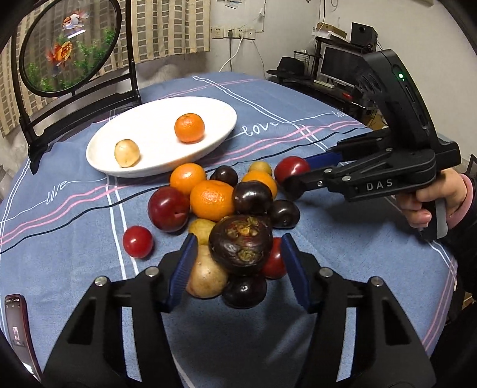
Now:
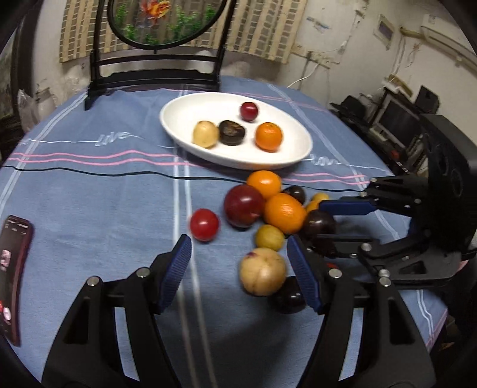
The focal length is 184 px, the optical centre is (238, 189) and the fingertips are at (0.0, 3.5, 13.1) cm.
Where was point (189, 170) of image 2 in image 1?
[119, 194]
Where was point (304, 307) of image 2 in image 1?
[264, 298]
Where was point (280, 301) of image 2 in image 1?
[233, 298]
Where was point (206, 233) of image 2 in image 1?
[140, 250]
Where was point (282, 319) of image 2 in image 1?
[249, 314]
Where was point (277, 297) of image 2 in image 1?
[227, 294]
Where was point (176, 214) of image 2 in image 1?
[116, 241]
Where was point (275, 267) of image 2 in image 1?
[205, 265]
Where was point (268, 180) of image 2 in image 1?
[189, 172]
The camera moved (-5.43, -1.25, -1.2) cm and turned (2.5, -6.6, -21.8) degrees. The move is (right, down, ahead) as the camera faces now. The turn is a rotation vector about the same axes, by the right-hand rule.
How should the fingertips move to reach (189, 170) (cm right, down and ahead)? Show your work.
In image 1: (119, 194)
Lens distortion: too large to triangulate
Estimated depth ≈ 21.3 cm
Right of the camera = (x − centre x) × depth / focal length = (189 − 238) × 21.3 / 184 = -5.7 cm
Down from the camera = (y − centre y) × depth / focal length = (170 − 189) × 21.3 / 184 = -2.2 cm
Offset = (right, down, depth) − fingertips = (-5.7, -2.2, 21.3) − (0.0, 3.5, 13.1) = (-5.7, -5.7, 8.2) cm
Between the fingers? no
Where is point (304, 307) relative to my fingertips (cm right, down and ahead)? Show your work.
In image 1: (264, 298)
Lens distortion: too large to triangulate
Estimated depth ≈ 11.8 cm
Right of the camera ≈ 5.3 cm
Down from the camera ≈ 9.5 cm
Offset = (right, down, depth) − fingertips = (5.3, 9.5, 11.8) − (0.0, 3.5, 13.1) = (5.3, 6.0, -1.3) cm
Between the fingers? no
